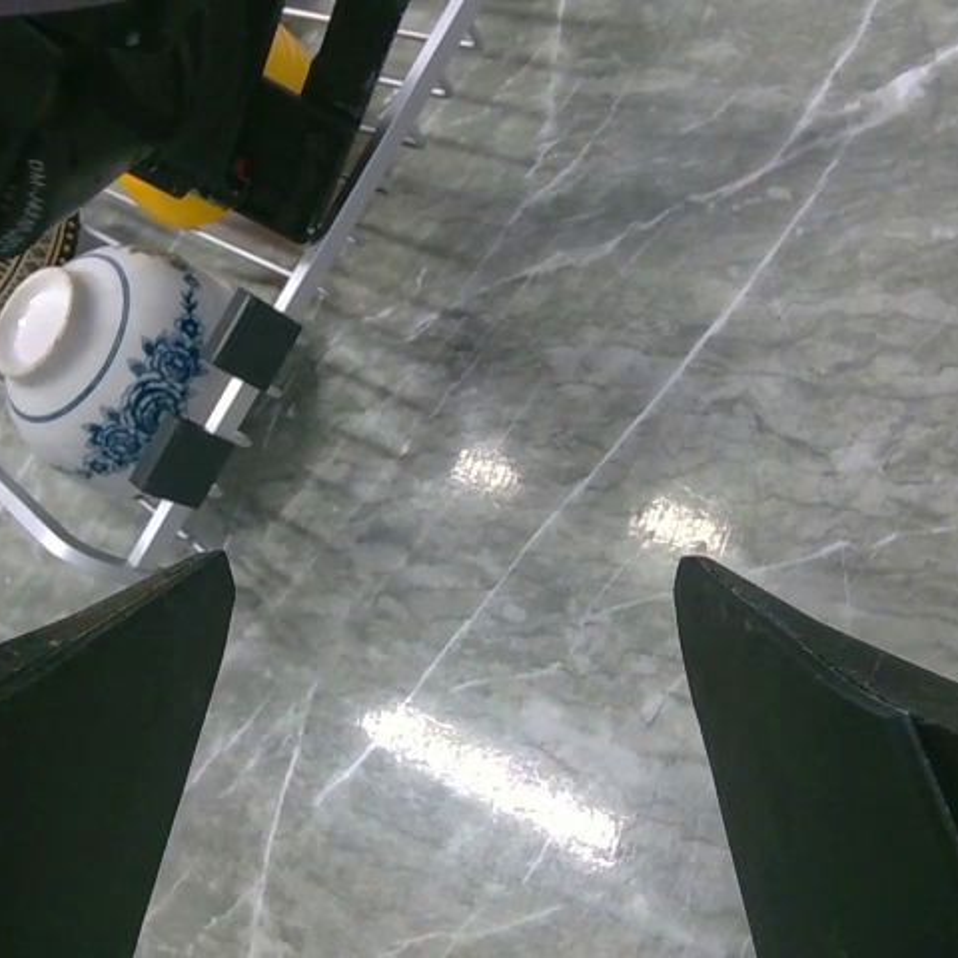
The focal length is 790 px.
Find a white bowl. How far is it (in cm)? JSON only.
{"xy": [98, 350], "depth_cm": 30.4}
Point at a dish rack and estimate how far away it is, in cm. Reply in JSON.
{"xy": [254, 334], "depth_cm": 29.3}
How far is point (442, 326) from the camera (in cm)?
34.8
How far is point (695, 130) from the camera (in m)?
0.315
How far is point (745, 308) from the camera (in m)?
0.288
